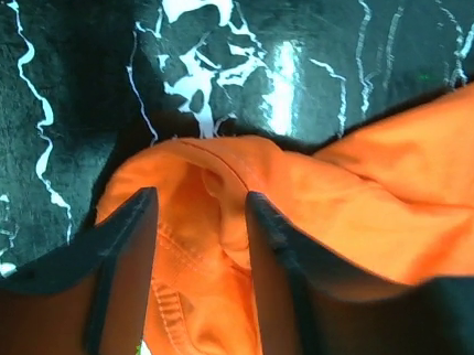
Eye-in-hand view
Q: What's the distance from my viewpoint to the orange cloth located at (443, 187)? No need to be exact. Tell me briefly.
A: About 23 cm.
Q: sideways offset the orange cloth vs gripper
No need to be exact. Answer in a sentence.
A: It comes to 13 cm right.
